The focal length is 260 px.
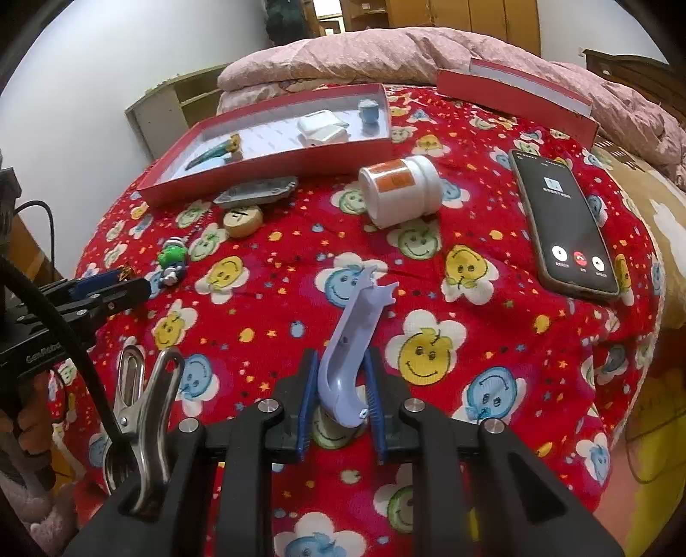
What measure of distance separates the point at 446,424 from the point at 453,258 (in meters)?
0.101

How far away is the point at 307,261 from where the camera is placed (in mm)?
164

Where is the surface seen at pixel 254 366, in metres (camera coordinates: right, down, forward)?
(-0.048, 0.042, 0.132)

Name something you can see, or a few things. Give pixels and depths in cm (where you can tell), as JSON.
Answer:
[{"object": "white jar", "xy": [401, 189], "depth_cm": 14.2}, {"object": "metal clip", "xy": [142, 407]}, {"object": "phone", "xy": [562, 227], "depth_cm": 14.4}]

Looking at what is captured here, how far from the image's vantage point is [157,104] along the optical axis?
886 millimetres

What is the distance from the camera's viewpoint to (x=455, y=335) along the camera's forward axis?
0.400 ft

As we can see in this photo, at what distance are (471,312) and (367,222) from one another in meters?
0.091

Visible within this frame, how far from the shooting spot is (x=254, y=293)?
0.517ft

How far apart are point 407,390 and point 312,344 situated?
61 millimetres

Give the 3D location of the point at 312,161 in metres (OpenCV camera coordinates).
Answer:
(-0.025, -0.102, 0.196)

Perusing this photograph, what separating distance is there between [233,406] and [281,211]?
143mm

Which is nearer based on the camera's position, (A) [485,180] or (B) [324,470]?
(B) [324,470]

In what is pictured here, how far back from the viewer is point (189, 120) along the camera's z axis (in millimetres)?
1069

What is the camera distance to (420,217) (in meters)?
0.171

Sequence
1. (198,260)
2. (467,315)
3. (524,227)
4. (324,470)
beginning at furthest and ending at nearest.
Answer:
1. (198,260)
2. (524,227)
3. (467,315)
4. (324,470)

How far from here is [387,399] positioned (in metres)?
0.084

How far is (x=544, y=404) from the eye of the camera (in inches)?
3.47

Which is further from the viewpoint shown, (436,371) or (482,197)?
(482,197)
